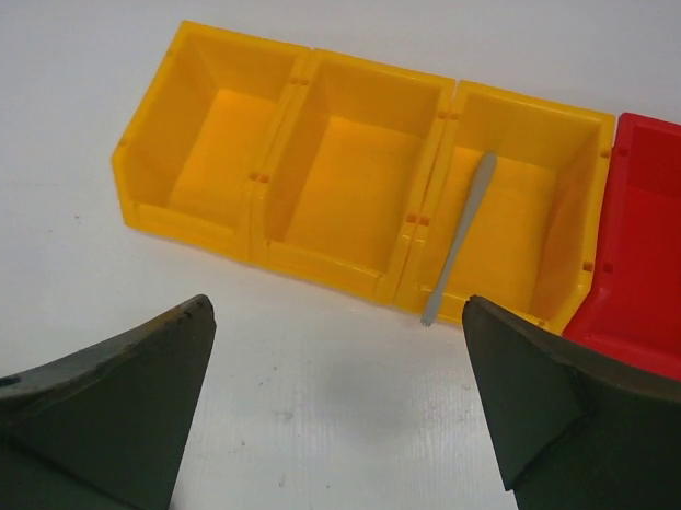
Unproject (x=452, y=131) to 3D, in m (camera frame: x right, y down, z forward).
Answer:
(0.083, -0.092, 0.316)

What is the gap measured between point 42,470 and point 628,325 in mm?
390

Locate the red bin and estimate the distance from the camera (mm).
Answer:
[648,242], 356 mm

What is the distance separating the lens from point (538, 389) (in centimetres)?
9.4

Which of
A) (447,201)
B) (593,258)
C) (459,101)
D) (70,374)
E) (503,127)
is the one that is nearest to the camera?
(70,374)

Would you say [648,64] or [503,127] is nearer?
[503,127]

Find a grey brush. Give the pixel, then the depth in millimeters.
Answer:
[458, 238], 335 millimeters

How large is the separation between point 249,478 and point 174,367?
0.260m

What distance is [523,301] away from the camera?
35.1cm

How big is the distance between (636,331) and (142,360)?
37.2 centimetres

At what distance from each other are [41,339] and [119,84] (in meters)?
0.268

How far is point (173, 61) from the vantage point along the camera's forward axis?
1.169 ft

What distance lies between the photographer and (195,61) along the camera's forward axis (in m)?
0.381

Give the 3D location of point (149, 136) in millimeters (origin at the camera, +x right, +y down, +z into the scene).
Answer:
(-159, -99, 353)

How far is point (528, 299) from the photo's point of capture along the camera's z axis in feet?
1.152

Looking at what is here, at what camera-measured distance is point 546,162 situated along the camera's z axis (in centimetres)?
37.3

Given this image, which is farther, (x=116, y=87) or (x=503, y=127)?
(x=116, y=87)

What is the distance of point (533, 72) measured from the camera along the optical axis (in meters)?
0.416

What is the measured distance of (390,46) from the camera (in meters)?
0.438
